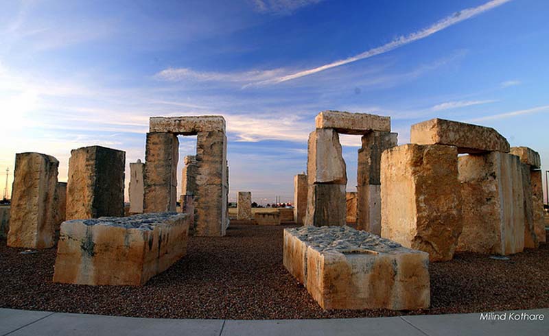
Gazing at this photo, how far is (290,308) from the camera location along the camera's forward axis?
3.54 metres

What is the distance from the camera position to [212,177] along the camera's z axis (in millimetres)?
10516

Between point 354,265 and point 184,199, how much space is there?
495 inches

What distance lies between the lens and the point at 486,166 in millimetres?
7242

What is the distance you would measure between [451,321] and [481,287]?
1707mm

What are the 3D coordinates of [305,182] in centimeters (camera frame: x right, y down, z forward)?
(149, 70, 1700)

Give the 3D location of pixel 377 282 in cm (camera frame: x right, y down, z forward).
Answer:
(100, 112, 348)

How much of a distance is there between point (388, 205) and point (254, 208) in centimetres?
2818

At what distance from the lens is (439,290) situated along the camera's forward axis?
166 inches

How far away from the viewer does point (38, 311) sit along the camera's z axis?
334 cm

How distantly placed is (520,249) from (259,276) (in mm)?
5883

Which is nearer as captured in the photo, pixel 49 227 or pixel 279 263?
pixel 279 263

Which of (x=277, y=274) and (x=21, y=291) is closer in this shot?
(x=21, y=291)

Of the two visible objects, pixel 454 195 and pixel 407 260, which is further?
pixel 454 195

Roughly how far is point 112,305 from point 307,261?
2.10 metres

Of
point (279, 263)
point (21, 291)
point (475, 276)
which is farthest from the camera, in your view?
point (279, 263)

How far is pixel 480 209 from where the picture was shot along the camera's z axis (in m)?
7.27

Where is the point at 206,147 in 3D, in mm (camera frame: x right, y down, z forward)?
(-2006, -601, 10562)

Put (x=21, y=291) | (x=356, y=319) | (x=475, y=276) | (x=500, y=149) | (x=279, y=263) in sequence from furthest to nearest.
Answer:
(x=500, y=149)
(x=279, y=263)
(x=475, y=276)
(x=21, y=291)
(x=356, y=319)

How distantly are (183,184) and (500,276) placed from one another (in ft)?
49.6

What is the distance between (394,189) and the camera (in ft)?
21.5

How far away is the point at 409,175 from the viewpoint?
6.09 m

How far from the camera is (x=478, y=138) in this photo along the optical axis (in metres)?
6.87
